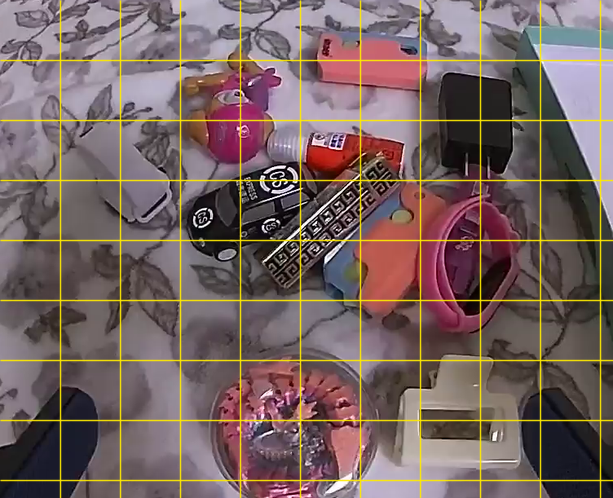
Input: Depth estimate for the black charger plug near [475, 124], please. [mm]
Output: 260 mm
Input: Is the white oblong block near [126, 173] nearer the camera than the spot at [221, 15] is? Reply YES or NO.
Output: YES
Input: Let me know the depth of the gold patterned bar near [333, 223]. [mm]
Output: 242 mm
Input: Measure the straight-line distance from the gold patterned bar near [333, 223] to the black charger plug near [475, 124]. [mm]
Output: 100 mm
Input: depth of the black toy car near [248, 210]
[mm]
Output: 244 mm
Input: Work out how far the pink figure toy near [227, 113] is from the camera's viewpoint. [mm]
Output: 259 mm
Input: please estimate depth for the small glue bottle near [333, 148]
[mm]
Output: 265 mm
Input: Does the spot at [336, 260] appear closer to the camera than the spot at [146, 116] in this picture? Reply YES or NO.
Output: YES
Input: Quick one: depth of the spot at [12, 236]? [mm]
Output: 274 mm
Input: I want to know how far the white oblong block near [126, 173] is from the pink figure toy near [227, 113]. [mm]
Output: 62 mm
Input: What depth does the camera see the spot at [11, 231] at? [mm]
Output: 276 mm
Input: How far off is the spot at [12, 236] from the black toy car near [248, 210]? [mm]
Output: 157 mm
